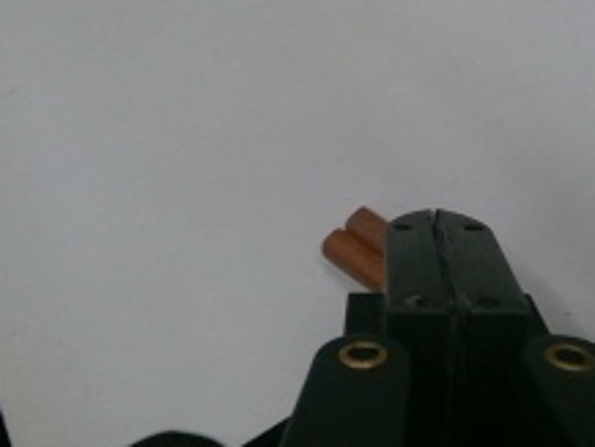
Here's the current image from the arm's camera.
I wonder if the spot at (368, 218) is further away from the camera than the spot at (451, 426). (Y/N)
Y
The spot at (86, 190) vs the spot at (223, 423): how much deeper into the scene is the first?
Depth difference is 0.043 meters.
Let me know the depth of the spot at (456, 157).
Roughly 0.156 meters.
